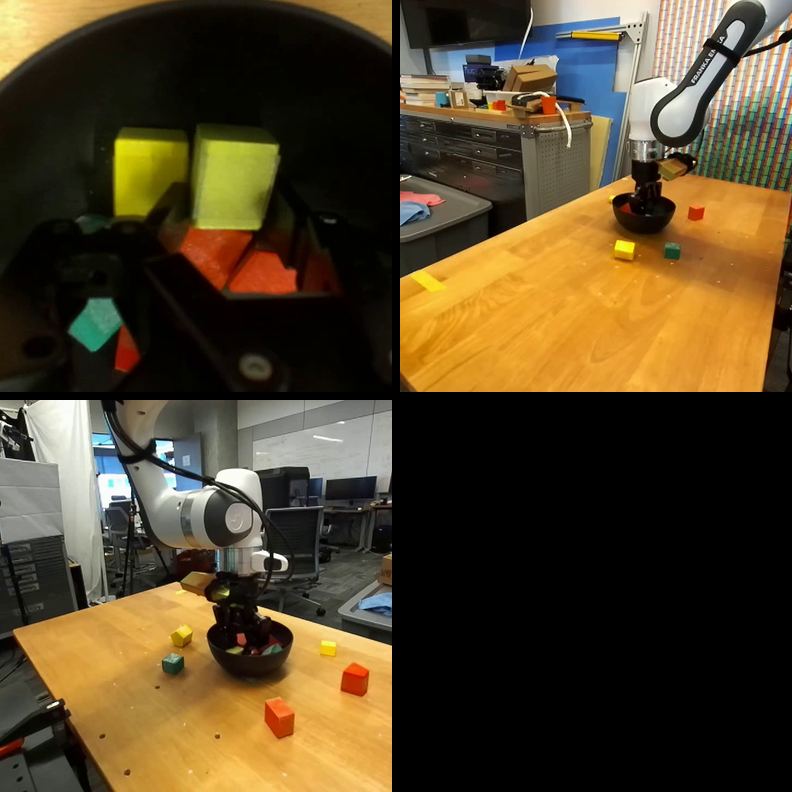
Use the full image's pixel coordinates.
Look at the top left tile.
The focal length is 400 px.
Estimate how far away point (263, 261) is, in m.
0.166
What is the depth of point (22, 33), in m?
0.158
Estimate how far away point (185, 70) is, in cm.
15.0
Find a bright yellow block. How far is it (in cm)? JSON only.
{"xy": [148, 169], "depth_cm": 15.5}
